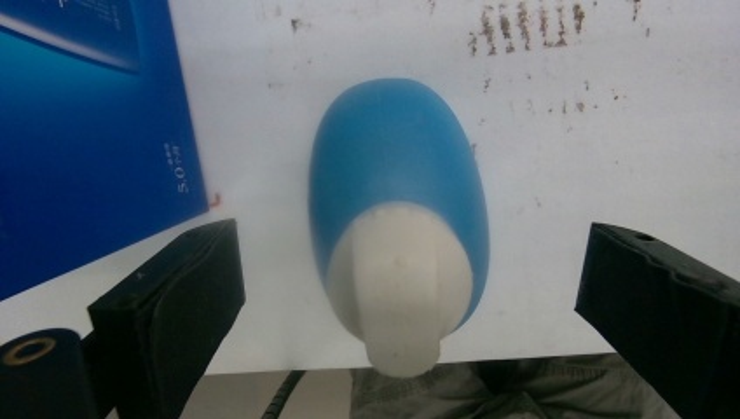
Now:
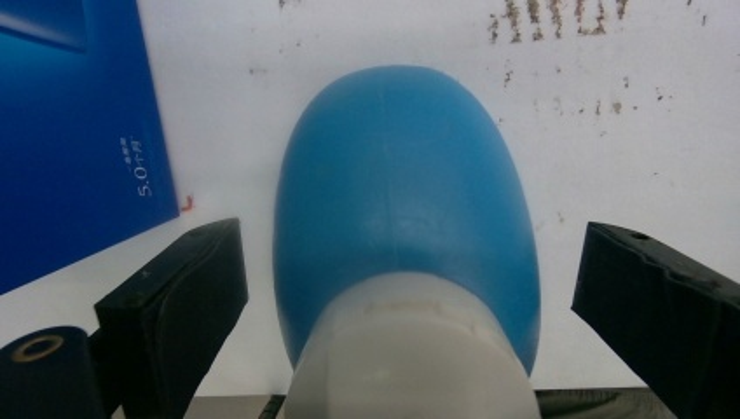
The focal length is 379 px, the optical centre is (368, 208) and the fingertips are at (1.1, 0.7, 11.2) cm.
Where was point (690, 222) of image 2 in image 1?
[649, 203]
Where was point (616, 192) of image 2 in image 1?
[584, 179]
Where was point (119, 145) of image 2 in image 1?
[162, 149]
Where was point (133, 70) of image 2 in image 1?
[171, 87]
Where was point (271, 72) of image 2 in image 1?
[286, 86]
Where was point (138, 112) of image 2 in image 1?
[176, 122]
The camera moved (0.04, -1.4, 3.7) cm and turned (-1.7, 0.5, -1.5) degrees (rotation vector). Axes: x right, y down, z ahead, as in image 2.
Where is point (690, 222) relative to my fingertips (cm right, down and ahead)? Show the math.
Same point in image 1: (649, 203)
Lens distortion: small
With the camera's turn undone = (649, 203) rotated by (1.7, -0.5, 1.5) degrees = (644, 199)
Shift in x = 644 − 690 = -46 px
Pixels from centre = 644 − 368 = 276 px
Depth = (focal length × move right − pixels from centre × move ahead) ÷ shift = (379 × 0.04 − 276 × 3.7) ÷ (-46) = (15.16 − 1021.2) ÷ (-46) = -1006.04 ÷ (-46) = 21.9 cm
Right of the camera ≈ 18.9 cm
Down from the camera ≈ 0.8 cm
Offset = (right, down, depth) − fingertips = (18.9, 0.8, 21.9) − (1.1, 0.7, 11.2) = (17.8, 0.1, 10.7) cm
Between the fingers? no
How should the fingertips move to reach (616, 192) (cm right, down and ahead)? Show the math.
Same point in image 1: (584, 179)
Lens distortion: small
With the camera's turn undone = (584, 179) rotated by (1.7, -0.5, 1.5) degrees = (581, 173)
Shift in x = 581 − 616 = -35 px
Pixels from centre = 581 − 368 = 213 px
Depth = (focal length × move right − pixels from centre × move ahead) ÷ shift = (379 × 0.04 − 213 × 3.7) ÷ (-35) = (15.16 − 788.1) ÷ (-35) = -772.94 ÷ (-35) = 22.1 cm
Right of the camera = (x − centre x) × depth ÷ focal length = (616 − 368) × 22.1 ÷ 379 = 14.5 cm
Down from the camera = (y − centre y) × depth ÷ focal length = (192 − 208) × 22.1 ÷ 379 = -0.9 cm
Offset = (right, down, depth) − fingertips = (14.5, -0.9, 22.1) − (1.1, 0.7, 11.2) = (13.4, -1.6, 10.9) cm
Between the fingers? no
